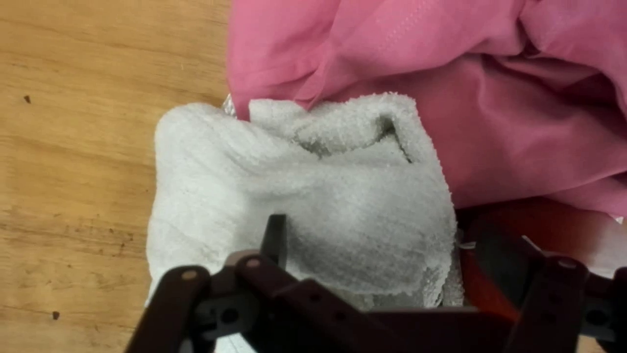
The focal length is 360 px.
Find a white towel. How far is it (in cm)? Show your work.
Location: (334, 164)
Opposite edges: (152, 212), (450, 198)
Size in the image = √((450 − 152)² + (212 − 198)²) = 298 px
Actual size ≈ 14.5 cm
Distance from the camera = focal length × actual size ÷ size in the image = 360 × 14.5 ÷ 298 = 17.5 cm
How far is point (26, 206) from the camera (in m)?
0.23
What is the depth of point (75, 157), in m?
0.22
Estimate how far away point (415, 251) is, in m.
0.16
